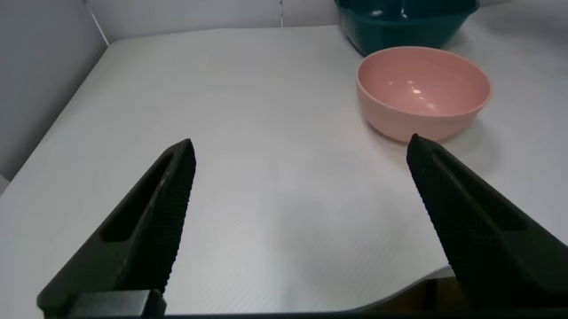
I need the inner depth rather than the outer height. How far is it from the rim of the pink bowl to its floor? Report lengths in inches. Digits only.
2.6
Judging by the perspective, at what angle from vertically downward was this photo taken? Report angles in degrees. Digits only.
43
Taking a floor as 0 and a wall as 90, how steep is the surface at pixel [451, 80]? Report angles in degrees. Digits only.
72
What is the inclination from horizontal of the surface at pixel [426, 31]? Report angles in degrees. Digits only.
66
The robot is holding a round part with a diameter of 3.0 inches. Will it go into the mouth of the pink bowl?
Yes.
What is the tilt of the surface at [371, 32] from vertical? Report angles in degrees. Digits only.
24
